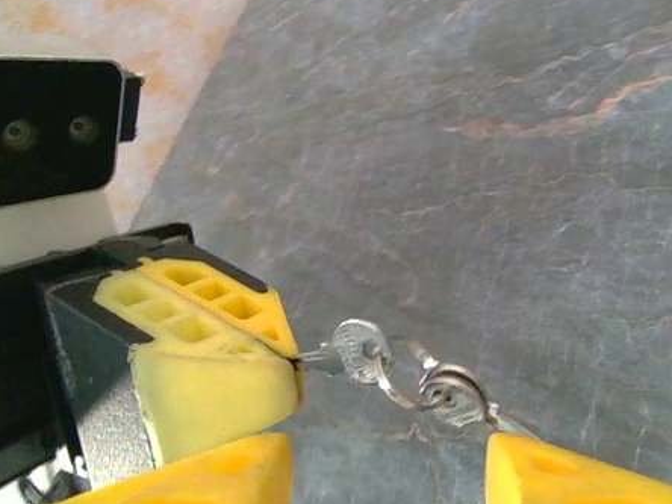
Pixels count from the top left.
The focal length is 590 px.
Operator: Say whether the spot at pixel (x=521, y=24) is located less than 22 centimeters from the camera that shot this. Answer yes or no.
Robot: No
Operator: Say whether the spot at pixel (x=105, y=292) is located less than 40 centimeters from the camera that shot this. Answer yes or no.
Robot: Yes
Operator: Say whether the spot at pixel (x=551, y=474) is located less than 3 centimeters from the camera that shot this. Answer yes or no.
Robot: No
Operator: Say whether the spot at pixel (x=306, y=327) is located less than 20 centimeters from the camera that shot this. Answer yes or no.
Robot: No
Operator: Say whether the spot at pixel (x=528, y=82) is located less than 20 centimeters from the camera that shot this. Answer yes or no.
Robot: No
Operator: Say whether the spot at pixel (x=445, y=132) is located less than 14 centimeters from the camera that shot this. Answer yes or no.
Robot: No
